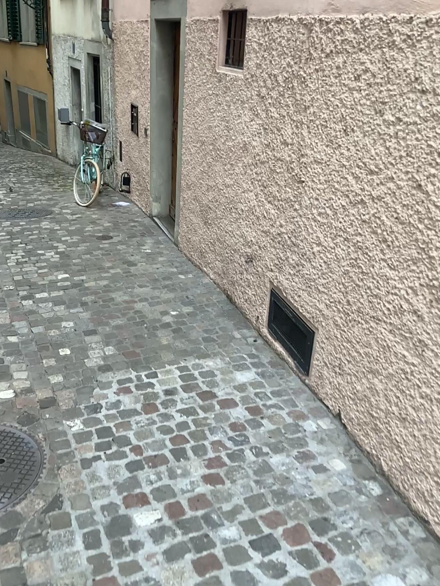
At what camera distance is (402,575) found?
1955mm

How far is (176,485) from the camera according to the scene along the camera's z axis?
7.57ft

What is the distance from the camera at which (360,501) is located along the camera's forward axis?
7.48 feet

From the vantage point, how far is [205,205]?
457 cm

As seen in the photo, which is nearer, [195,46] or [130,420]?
[130,420]

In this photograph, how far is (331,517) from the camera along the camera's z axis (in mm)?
2189

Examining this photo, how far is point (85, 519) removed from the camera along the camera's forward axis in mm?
2101

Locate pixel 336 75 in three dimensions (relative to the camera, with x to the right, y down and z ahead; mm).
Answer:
(538, -1005, 2535)

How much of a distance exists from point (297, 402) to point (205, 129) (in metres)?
2.41

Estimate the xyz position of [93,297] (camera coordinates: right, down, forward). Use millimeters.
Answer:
(-970, 34, 4238)

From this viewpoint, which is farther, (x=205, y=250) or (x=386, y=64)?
(x=205, y=250)

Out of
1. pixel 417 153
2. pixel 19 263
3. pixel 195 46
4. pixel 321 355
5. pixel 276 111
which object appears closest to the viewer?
pixel 417 153

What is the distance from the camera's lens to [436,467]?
206cm

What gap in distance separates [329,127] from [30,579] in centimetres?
222

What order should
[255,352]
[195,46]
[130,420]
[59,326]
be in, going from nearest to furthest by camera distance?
[130,420] → [255,352] → [59,326] → [195,46]

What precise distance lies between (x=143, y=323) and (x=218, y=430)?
1.32 meters

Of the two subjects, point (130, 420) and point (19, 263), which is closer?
point (130, 420)

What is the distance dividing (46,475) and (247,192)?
7.18ft

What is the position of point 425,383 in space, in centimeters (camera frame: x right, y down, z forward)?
(77, 34, 210)

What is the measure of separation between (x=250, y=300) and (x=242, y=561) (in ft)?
6.65

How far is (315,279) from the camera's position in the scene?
2902 mm

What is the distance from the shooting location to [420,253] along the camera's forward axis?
2.06 metres

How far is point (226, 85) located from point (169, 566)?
10.2ft
